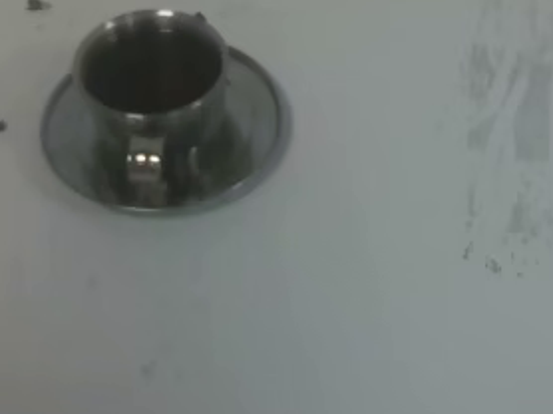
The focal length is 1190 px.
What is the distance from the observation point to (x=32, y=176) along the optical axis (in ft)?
1.535

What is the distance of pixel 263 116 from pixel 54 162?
3.19 inches

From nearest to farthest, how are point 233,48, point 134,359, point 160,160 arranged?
point 134,359 → point 160,160 → point 233,48

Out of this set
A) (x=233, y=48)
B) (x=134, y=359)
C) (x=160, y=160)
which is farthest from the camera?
(x=233, y=48)

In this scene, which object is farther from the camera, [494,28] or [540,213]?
[494,28]

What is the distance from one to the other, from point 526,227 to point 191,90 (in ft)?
0.445

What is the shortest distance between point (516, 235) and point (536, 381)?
63mm

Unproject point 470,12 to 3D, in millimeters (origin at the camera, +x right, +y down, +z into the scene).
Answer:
(84, -85, 516)

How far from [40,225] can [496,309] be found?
0.557 feet

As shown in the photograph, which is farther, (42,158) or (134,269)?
(42,158)

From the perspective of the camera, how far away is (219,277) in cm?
43.2

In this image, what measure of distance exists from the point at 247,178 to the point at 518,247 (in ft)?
0.343

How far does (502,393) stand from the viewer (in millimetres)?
395

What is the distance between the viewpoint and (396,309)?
0.419 metres

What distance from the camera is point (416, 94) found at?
48.6cm

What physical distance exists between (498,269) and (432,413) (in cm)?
6.5

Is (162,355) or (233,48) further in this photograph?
(233,48)

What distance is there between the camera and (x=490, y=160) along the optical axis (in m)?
0.462

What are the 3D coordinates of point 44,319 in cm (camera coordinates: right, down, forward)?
(-8.0, 3.9, 42.5)

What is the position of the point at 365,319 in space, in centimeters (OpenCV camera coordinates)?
(3.1, 3.9, 41.7)

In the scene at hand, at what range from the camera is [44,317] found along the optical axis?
16.75 inches

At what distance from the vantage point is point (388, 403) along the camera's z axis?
396 mm

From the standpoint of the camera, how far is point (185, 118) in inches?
16.97
